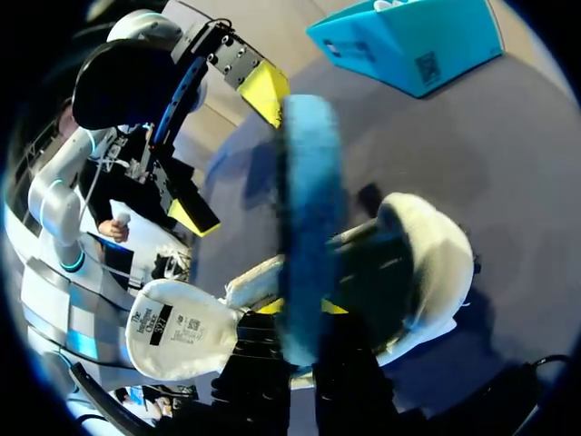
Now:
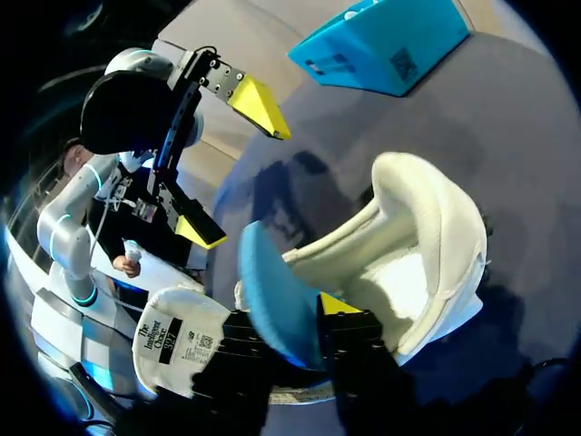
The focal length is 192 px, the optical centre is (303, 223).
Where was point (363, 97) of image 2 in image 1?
[378, 89]
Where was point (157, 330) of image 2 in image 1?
[149, 316]
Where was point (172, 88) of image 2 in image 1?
[175, 62]
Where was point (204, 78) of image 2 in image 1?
[213, 55]
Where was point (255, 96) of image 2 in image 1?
[268, 87]
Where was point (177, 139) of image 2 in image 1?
[176, 114]
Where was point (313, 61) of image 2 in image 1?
[332, 42]
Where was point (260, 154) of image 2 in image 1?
[261, 126]
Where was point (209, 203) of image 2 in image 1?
[203, 167]
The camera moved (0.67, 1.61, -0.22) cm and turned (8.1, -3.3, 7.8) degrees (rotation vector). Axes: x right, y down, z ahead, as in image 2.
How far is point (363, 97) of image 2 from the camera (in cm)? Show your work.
In image 1: (378, 89)
Lens distortion: too large to triangulate
Depth by eye ≈ 28.1 cm
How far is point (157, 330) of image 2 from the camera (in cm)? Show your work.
In image 1: (149, 316)
Lens distortion: too large to triangulate
Depth by eye ≈ 7.9 cm
